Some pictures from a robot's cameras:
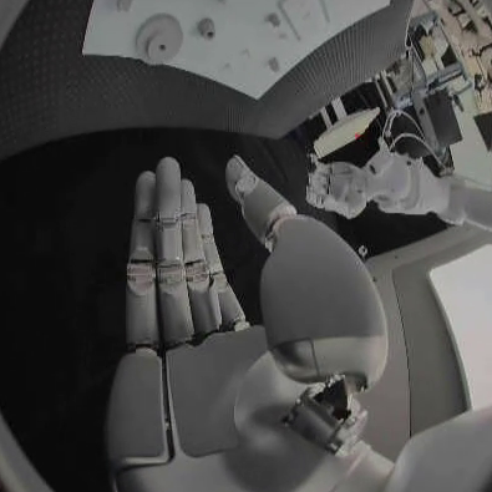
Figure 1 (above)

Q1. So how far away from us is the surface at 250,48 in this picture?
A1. About 21.1 cm

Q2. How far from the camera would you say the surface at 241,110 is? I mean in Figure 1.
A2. About 40.3 cm

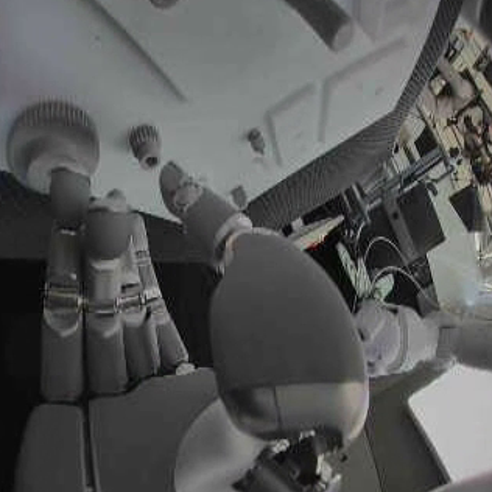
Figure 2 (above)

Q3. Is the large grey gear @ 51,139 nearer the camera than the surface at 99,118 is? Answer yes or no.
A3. Yes

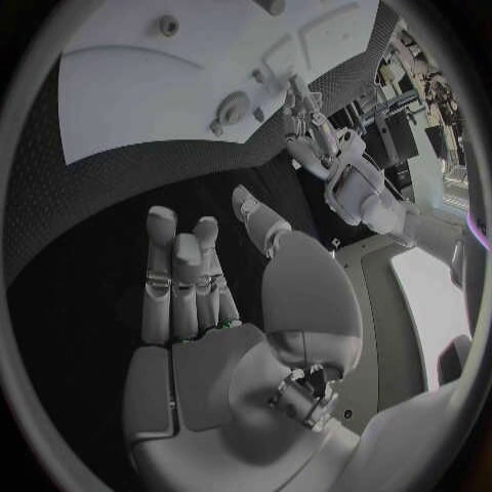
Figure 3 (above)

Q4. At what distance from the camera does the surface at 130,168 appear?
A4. About 16.8 cm

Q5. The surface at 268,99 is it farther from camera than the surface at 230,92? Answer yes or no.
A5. Yes

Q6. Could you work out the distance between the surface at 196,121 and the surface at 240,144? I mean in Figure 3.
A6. About 20.7 cm

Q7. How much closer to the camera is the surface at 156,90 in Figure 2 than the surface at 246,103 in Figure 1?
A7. 27.2 cm

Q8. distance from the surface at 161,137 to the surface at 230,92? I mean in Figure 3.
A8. About 11.8 cm

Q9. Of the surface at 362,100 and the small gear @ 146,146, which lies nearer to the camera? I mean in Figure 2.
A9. The small gear @ 146,146

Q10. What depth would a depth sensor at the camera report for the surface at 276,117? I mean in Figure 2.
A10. About 18.0 cm

